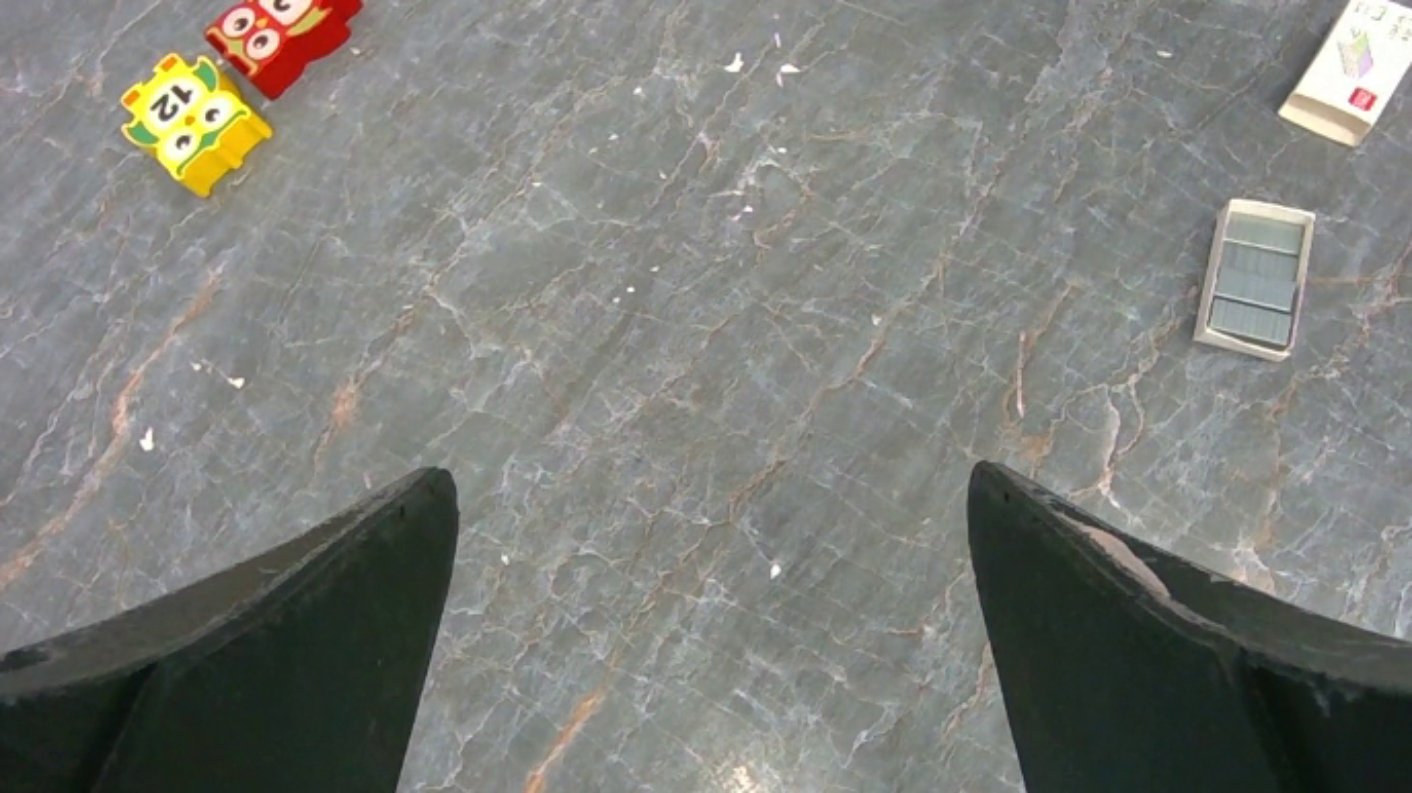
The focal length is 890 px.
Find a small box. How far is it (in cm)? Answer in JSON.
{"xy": [1336, 101], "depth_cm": 33.3}
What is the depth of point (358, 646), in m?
0.108
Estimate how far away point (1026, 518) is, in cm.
12.0
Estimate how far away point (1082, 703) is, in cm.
10.2
